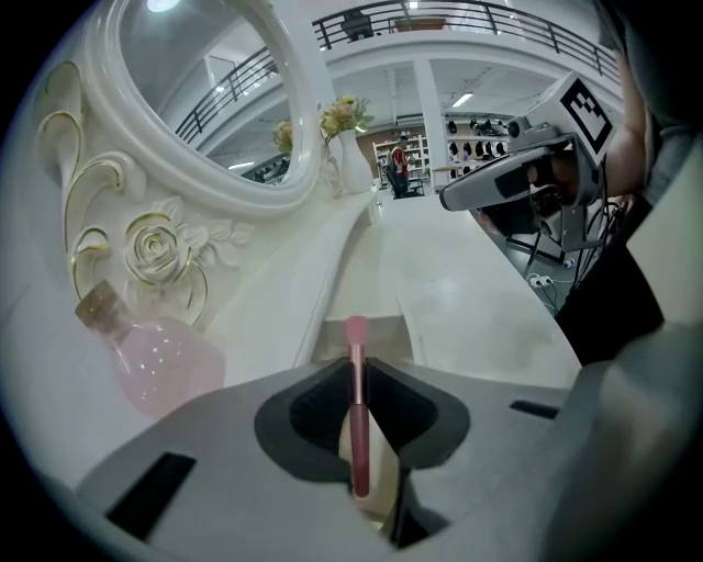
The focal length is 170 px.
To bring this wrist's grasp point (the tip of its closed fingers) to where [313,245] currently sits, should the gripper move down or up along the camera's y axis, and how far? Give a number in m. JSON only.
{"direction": "up", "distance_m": 0.103}

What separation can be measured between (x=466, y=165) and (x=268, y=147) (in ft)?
13.36

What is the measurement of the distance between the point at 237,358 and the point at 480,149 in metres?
3.67

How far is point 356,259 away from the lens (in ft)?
1.18

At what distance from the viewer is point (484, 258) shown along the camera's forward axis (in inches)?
10.37

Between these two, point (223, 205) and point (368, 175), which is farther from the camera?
point (368, 175)

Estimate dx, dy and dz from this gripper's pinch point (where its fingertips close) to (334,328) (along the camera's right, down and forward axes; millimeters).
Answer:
(-27, -4, 47)

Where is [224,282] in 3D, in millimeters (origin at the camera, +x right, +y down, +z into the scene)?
(-153, 5, 168)

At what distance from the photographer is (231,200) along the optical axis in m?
0.16

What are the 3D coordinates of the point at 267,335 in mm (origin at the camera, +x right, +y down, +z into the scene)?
(-69, 46, 121)

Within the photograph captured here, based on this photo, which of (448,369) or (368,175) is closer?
(448,369)

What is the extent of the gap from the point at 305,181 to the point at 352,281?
24.0 cm

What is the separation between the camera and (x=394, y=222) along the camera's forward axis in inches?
18.93

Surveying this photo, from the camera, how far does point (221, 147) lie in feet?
8.98

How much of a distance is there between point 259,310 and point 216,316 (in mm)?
61

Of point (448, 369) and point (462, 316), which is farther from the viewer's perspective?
point (462, 316)

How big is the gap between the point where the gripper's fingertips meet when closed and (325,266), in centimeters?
10.9

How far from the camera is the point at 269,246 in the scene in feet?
0.80

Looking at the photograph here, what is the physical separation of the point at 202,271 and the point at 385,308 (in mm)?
231

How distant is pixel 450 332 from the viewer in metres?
0.18

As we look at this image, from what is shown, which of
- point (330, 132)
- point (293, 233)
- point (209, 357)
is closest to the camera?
point (209, 357)

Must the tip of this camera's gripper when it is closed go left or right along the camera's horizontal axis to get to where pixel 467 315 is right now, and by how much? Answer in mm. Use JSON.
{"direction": "right", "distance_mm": 140}

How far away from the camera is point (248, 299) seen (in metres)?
0.17

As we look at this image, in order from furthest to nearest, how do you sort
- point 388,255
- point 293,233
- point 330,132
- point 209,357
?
point 330,132 → point 388,255 → point 293,233 → point 209,357

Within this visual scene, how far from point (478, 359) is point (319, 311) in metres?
0.17

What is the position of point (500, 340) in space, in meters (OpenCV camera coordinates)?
(0.171, 0.073, 0.149)

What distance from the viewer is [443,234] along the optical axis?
36.3 centimetres
